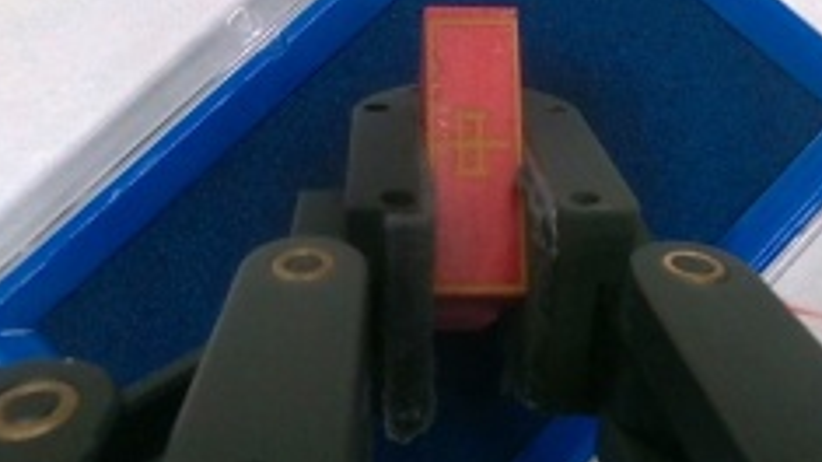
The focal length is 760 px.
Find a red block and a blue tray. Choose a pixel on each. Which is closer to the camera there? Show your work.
Red block: at (470, 36), depth ≈ 10.0 cm
Blue tray: at (743, 120), depth ≈ 12.3 cm
Depths: 10.0 < 12.3
Closer to the camera: red block
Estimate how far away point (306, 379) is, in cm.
6.2
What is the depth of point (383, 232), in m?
0.083
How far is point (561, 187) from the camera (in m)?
0.085
